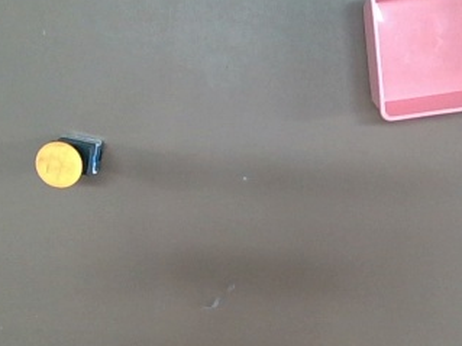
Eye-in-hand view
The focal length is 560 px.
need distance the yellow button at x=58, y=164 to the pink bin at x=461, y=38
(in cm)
I get 37.2 centimeters.

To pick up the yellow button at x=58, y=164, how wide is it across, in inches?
It's about 1.5 inches across.

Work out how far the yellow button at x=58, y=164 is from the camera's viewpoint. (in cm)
The yellow button at x=58, y=164 sits about 46.2 centimeters away.

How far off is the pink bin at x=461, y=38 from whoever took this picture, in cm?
Its depth is about 50.4 centimeters.

